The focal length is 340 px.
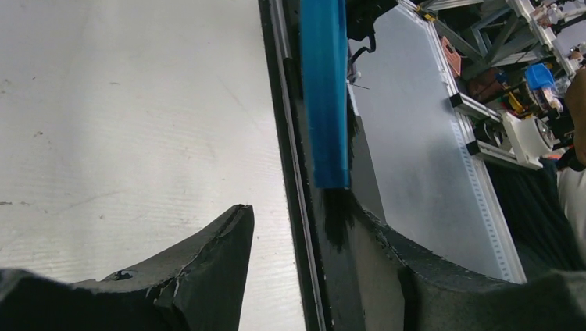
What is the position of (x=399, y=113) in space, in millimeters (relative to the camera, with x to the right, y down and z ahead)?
(193, -93, 609)

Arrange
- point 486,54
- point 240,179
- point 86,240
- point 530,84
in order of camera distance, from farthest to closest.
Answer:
1. point 486,54
2. point 530,84
3. point 240,179
4. point 86,240

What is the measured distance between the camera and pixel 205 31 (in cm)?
38.2

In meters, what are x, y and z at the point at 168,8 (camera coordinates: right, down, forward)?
(-0.129, -0.164, 0.361)

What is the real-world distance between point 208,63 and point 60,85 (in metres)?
0.142

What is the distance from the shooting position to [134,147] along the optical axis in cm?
28.3

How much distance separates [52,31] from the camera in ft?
0.913

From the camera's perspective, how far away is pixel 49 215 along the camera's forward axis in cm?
23.0

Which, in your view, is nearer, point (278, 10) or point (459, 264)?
point (278, 10)

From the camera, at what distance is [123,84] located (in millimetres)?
299

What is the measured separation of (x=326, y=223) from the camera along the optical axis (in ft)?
1.278

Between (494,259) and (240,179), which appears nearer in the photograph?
(240,179)

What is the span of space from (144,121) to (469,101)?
77.6 cm

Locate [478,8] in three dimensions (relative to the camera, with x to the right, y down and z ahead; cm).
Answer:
(173.1, -146.5, 311.2)

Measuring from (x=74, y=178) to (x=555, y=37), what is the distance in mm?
3805

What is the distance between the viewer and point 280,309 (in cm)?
30.8

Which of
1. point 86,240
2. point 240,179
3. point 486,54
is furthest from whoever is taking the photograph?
point 486,54

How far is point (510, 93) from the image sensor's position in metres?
2.940

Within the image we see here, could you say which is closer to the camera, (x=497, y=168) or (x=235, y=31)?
(x=235, y=31)

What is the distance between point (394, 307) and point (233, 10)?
1.390ft

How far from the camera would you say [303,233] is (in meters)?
0.367

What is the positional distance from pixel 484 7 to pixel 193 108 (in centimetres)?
361.1

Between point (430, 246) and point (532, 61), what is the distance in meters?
3.451
